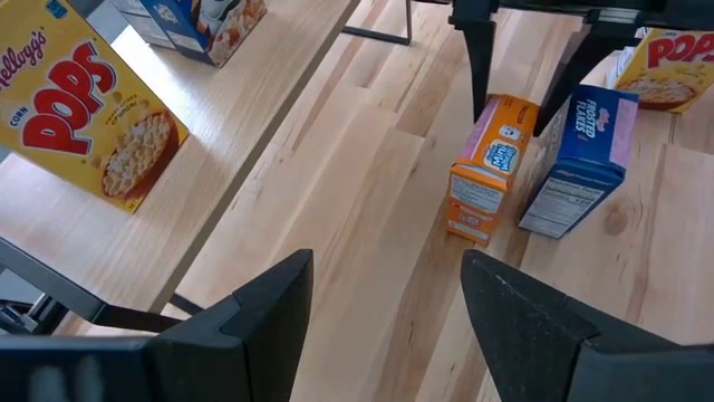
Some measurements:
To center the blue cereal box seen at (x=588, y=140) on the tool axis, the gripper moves 14.0 cm to the right and 1.4 cm up.
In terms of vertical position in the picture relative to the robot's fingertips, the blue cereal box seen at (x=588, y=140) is further up.
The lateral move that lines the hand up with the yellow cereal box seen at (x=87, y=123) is 16.1 cm to the left.
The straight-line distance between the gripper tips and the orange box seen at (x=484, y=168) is 15.5 cm.
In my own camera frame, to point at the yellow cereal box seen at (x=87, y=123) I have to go up.
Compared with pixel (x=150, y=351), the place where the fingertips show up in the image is higher.
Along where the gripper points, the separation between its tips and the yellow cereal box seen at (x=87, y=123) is 10.4 cm.
